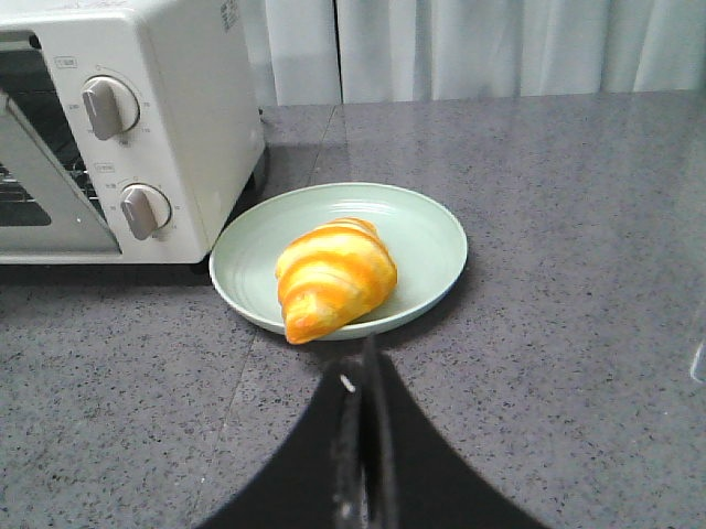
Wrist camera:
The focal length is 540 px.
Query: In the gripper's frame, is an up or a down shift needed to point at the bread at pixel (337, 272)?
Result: In the gripper's frame, the vertical direction toward the bread at pixel (337, 272) is down.
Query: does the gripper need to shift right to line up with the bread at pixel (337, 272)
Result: nope
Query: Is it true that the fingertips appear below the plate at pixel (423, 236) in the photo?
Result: Yep.
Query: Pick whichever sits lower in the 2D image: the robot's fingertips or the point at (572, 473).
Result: In the 2D image, the point at (572, 473) appears lower than the robot's fingertips.
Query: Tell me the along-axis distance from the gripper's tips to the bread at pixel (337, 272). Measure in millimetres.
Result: Close to 214 millimetres.
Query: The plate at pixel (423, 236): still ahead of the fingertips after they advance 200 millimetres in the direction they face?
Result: yep
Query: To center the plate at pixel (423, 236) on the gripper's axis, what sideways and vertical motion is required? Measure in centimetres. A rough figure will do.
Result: Move 6 centimetres to the right and 7 centimetres down.
